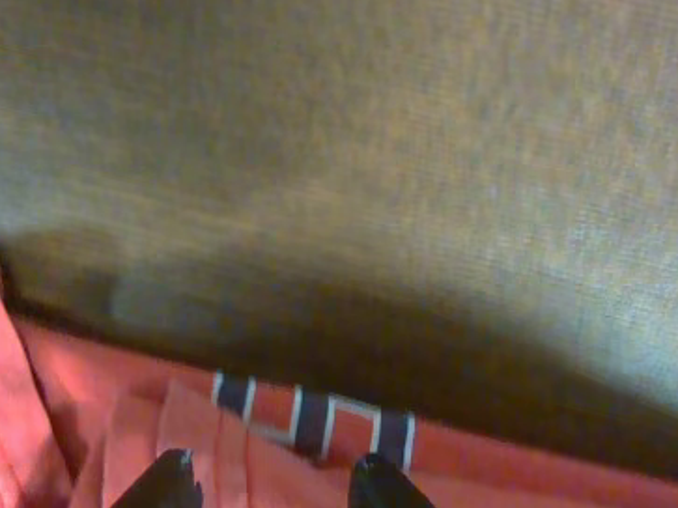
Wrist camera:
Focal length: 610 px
What's the distance from my viewpoint to the point at (348, 30) in centimeters? Number only.
Answer:
14.6
distance from camera to the point at (462, 204) in centimeters? Number only.
Answer:
15.0
What's the z-distance of the point at (546, 185) from the camera in centimeters? Number only.
Answer:
14.8
Is the point at (437, 355) less than 8 cm away from where the picture was taken? (Y/N)
Answer:
N
Estimate depth: the point at (421, 266). (in centimeters) Number only.
Answer:
15.2
Length of the straight line joining the point at (462, 204) and the point at (437, 355) in centimeters? Number only.
Answer:
3.8
